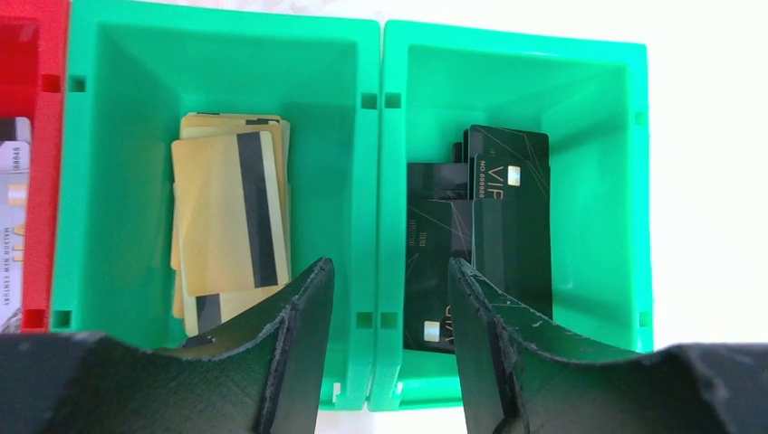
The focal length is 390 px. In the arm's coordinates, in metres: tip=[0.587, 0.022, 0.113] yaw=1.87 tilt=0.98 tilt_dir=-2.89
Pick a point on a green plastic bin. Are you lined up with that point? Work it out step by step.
Green plastic bin: at (555, 86)
Going straight down, the gripper lands at: (389, 267)
Offset right in the picture ≈ 0.087 m
Offset up in the picture ≈ 0.091 m
Picture right, in the arm's axes = (cos(yaw), sin(yaw)) = (cos(1.87), sin(1.87)) = (-0.295, 0.956)
Picture up, in the arm's axes = (-sin(yaw), cos(yaw)) = (-0.956, -0.295)
Move = offset right * picture right + offset up * picture up = 0.087 * (-0.295, 0.956) + 0.091 * (-0.956, -0.295) = (-0.113, 0.056) m
Target = tip + move = (0.587, 0.022) + (-0.113, 0.056) = (0.474, 0.078) m
Length of the move = sqrt((-0.113)^2 + 0.056^2) = 0.126 m
Lined up (within 0.02 m)? 0.126 >= 0.02, so no
